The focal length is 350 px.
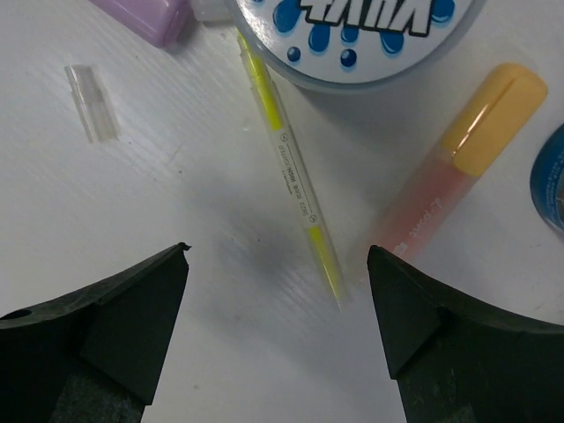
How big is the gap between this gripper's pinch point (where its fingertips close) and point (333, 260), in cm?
4.3

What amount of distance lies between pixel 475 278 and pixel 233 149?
0.142 metres

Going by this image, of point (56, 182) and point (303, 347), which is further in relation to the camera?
point (303, 347)

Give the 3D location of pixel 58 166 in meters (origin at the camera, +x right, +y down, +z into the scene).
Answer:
(-0.114, -0.021, 0.168)

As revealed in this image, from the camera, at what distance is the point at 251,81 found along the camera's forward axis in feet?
0.492

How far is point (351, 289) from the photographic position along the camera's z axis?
187 millimetres

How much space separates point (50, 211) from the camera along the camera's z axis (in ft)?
0.582

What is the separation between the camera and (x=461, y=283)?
18.3cm

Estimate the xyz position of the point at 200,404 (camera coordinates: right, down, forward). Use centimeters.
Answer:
(-5.8, 12.7, 22.3)

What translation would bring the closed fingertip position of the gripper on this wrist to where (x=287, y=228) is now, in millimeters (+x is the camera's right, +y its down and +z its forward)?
(5, -9, 26)

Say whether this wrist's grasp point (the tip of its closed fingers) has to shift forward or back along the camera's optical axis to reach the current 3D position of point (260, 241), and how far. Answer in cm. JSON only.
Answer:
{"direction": "forward", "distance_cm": 2.9}

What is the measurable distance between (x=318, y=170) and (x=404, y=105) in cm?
4.8

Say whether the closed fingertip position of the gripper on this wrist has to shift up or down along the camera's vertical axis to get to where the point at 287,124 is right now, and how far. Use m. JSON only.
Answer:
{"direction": "up", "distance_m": 0.057}

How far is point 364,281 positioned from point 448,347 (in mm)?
112

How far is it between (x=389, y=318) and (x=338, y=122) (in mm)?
86

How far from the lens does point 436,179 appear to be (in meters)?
0.150

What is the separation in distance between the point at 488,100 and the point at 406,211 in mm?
56

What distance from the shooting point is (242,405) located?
222 millimetres

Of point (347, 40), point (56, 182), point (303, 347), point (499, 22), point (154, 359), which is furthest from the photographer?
point (303, 347)

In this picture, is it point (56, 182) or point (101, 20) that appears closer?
point (101, 20)

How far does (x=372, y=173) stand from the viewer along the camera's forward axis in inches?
6.42

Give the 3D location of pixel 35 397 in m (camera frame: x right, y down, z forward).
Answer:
(-0.048, 0.036, 0.065)

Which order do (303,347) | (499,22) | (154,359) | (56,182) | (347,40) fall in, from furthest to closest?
(303,347), (56,182), (499,22), (154,359), (347,40)

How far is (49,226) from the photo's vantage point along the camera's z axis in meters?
0.180

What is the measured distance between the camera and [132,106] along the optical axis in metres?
0.156

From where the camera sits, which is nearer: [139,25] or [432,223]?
[139,25]

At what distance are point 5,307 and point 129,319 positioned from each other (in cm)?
16.2
